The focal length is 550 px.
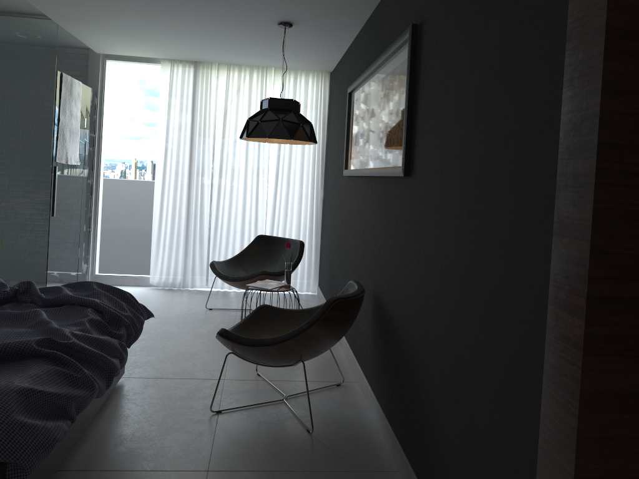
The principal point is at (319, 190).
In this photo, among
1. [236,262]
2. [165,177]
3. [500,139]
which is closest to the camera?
[500,139]

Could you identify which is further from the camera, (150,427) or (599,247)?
(150,427)

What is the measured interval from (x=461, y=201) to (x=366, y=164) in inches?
70.5

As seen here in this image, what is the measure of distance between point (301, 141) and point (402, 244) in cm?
199

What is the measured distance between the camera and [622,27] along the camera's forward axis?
0.82 m

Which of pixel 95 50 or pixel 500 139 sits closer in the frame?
pixel 500 139

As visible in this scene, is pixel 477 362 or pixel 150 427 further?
pixel 150 427

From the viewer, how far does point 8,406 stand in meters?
1.84

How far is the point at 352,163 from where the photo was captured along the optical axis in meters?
4.30

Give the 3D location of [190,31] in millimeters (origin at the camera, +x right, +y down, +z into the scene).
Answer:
(-1096, -1346, 4668)

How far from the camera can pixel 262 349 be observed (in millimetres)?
2842

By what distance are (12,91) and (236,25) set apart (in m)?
2.05

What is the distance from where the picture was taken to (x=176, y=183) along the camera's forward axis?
5.98m

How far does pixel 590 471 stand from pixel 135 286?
5.77 meters

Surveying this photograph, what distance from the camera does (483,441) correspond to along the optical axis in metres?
1.64

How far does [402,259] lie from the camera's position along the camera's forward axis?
267 cm

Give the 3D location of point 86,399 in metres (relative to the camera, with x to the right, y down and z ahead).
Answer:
(-0.92, 0.83, 2.18)

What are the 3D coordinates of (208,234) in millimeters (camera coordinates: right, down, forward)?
(-1216, 482, 6051)

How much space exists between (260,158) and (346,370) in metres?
2.94

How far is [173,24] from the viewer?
14.7 feet

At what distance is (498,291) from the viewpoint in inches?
63.2

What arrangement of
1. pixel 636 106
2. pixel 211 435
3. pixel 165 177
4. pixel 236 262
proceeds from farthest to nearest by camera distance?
pixel 165 177 → pixel 236 262 → pixel 211 435 → pixel 636 106

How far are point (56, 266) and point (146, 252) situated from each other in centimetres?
119
